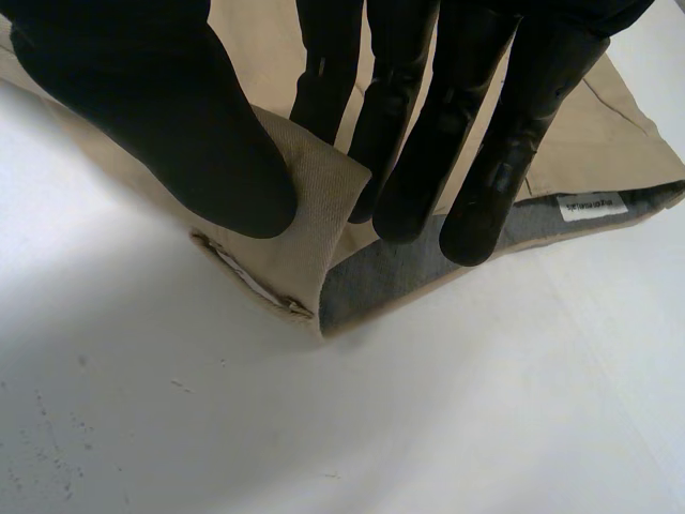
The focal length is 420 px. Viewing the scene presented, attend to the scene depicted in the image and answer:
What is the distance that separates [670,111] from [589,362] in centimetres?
32.6

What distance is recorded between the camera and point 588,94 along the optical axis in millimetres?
338

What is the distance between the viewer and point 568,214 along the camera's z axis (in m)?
0.274

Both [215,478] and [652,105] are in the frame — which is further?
[652,105]

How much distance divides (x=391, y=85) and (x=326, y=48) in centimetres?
2.5

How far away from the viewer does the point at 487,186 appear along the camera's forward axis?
0.373 ft

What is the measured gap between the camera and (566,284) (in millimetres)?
250

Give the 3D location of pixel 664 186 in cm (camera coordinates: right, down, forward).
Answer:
(25.3, -5.2, 32.4)

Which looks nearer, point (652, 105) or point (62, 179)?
point (62, 179)

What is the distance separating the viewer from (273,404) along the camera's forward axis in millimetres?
158

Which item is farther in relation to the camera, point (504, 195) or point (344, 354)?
point (344, 354)

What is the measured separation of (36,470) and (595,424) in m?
0.246

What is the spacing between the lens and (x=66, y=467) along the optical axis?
12.9cm

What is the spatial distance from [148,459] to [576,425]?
0.658 ft

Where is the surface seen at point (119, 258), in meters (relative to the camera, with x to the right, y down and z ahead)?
(-0.082, 0.002, 0.157)

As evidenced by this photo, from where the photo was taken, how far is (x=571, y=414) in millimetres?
215

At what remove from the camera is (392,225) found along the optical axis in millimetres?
126

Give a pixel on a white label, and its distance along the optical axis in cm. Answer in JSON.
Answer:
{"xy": [592, 207], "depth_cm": 28.7}
